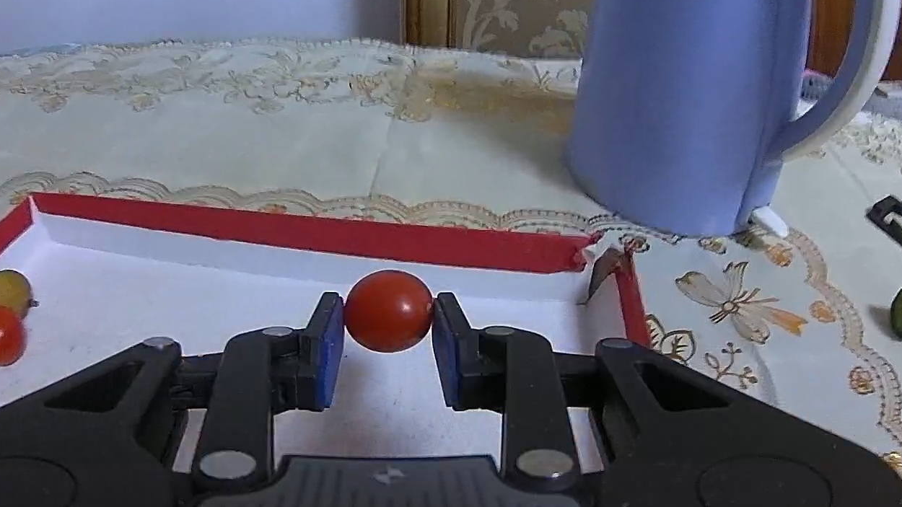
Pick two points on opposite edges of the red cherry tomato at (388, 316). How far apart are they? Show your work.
Actual span ≈ 2.1 cm
Edge pixels: (388, 270), (388, 353)
Span in pixels = 353 - 270 = 83 px
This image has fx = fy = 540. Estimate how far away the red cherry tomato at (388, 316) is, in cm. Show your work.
Depth = focal length · actual span / span in pixels = 540 · 2.1 / 83 = 13.7 cm
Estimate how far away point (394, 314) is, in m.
0.13
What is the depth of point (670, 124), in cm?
26.3
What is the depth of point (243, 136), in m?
0.39
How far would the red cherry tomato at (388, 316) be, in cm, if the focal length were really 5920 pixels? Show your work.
Depth = focal length · actual span / span in pixels = 5920 · 2.1 / 83 = 149.8 cm
